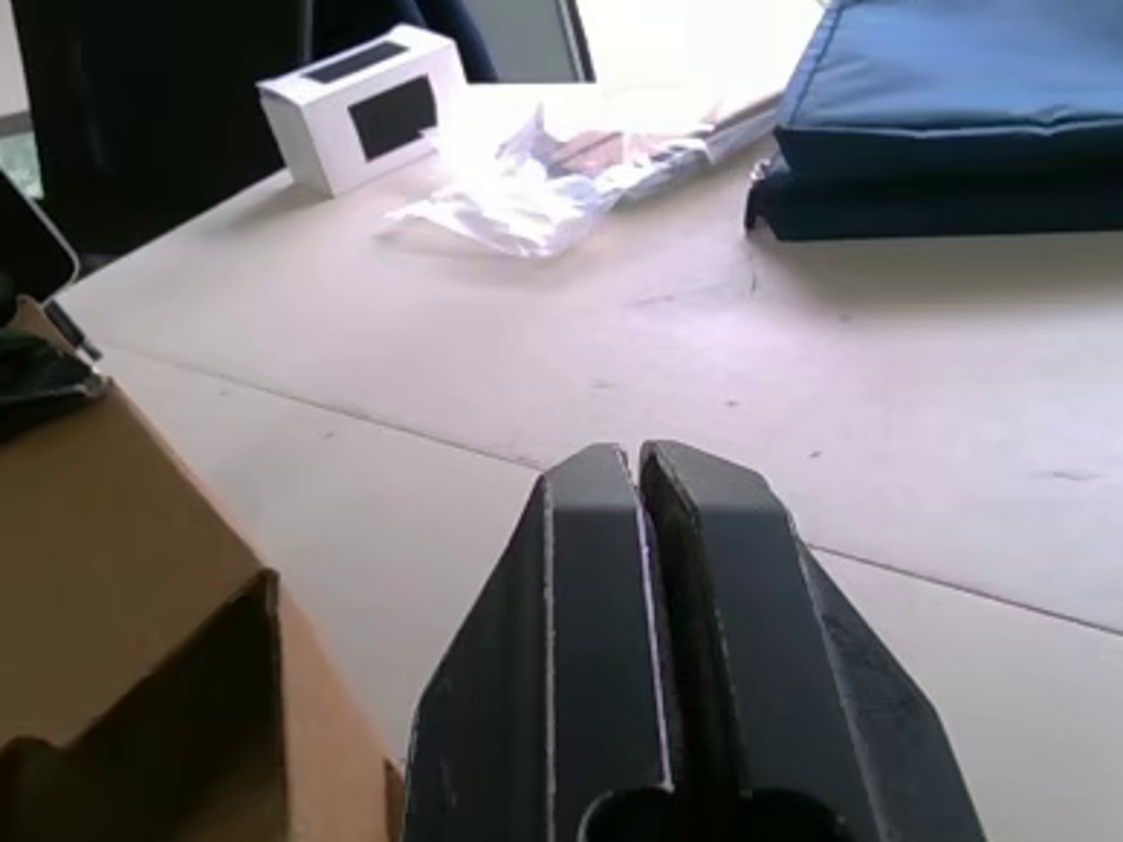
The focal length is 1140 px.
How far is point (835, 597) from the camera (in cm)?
7.4
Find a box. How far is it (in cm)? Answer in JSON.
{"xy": [354, 111], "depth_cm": 73.3}
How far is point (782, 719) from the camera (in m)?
0.06
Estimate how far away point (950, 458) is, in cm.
35.2
